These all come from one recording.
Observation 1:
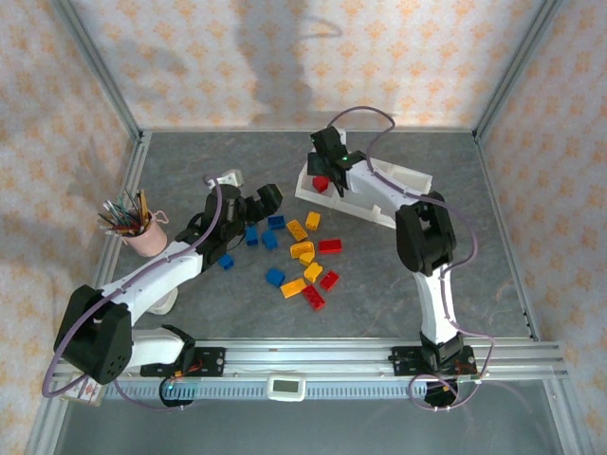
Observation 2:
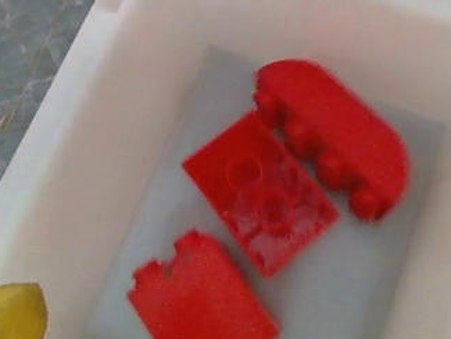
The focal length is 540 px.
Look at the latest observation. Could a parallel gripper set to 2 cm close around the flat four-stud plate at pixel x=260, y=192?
No
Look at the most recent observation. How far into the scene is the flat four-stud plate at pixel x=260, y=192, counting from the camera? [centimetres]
17.8 cm
